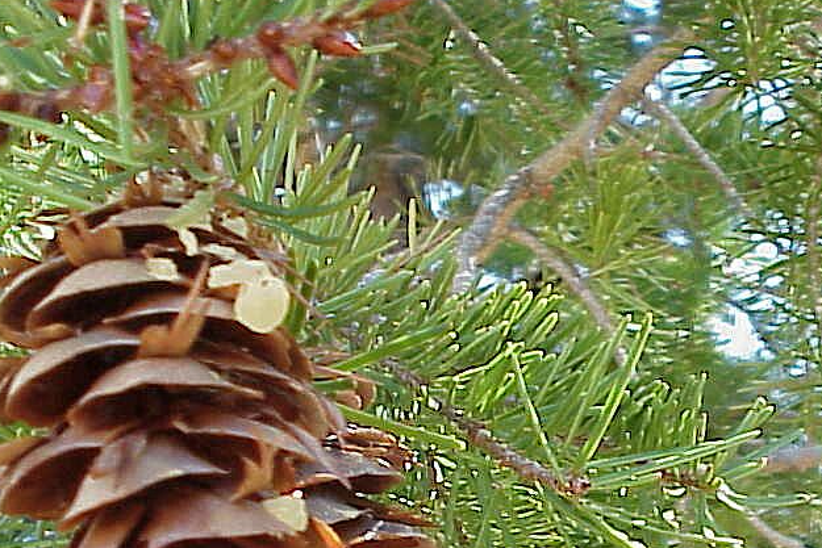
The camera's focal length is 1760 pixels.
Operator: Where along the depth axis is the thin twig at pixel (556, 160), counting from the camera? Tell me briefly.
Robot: Approximately 38.0 cm.
